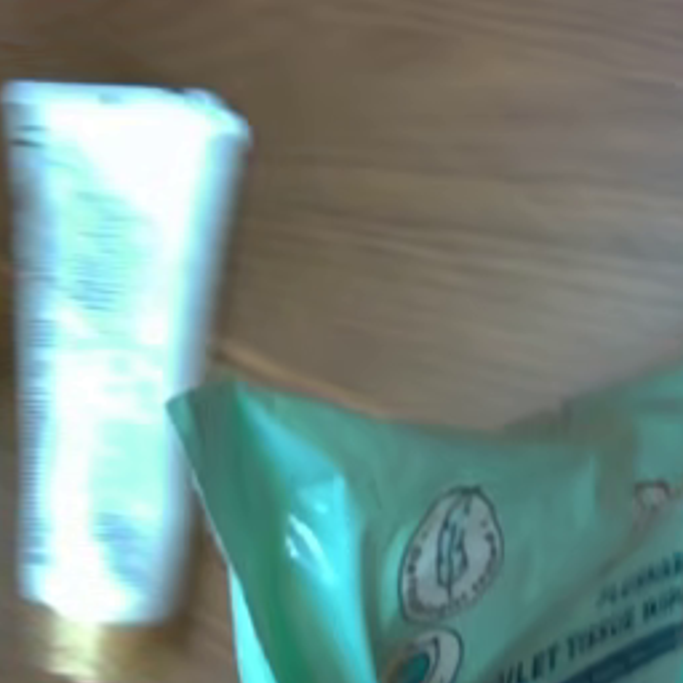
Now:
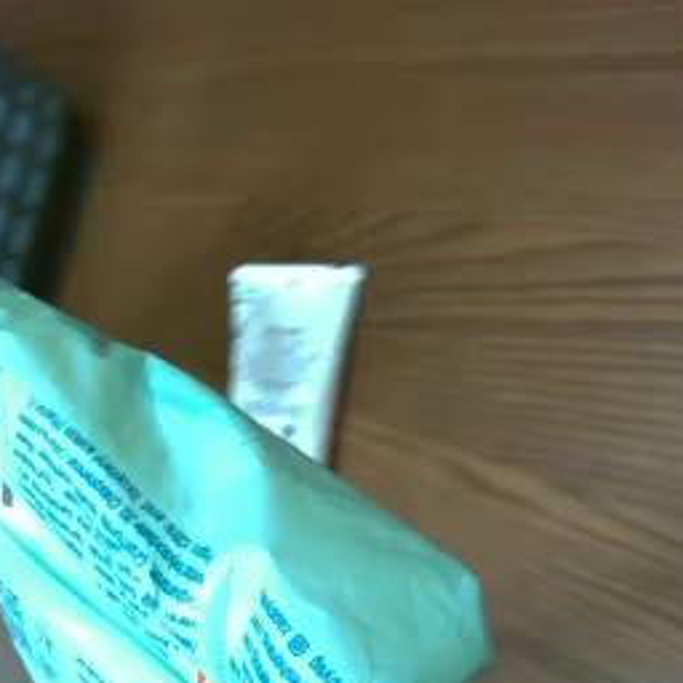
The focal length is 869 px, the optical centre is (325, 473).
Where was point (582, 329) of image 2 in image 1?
[597, 248]
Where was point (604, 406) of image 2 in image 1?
[625, 378]
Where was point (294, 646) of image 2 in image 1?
moved
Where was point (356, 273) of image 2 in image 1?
[227, 115]
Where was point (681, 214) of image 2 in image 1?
out of view
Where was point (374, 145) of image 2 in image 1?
out of view
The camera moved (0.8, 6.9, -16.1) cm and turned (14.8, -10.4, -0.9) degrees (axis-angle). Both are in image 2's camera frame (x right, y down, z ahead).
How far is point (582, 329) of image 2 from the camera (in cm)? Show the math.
Same point in image 1: (597, 248)
Lens distortion: small
Corrected for the turn = (597, 248) rotated by (-14.8, 10.4, 0.9) degrees = (773, 475)
Parallax in x = 773 − 582 = 191 px
Pixels from centre = 773 − 325 = 448 px
Depth = (focal length × move right − pixels from centre × move ahead) / parallax = (869 × 0.8 − 448 × (-16.1)) / 191 = (695.2 − (-7212.8)) / 191 = 7908 / 191 = 41.4 cm
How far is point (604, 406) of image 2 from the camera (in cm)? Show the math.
Same point in image 1: (625, 378)
Lens distortion: small
Corrected for the turn = (625, 378) rotated by (-14.8, 10.4, 0.9) degrees = (819, 613)
Parallax in x = 819 − 604 = 215 px
Pixels from centre = 819 − 325 = 494 px
Depth = (focal length × move right − pixels from centre × move ahead) / parallax = (869 × 0.8 − 494 × (-16.1)) / 215 = (695.2 − (-7953.4)) / 215 = 8648.6 / 215 = 40.2 cm
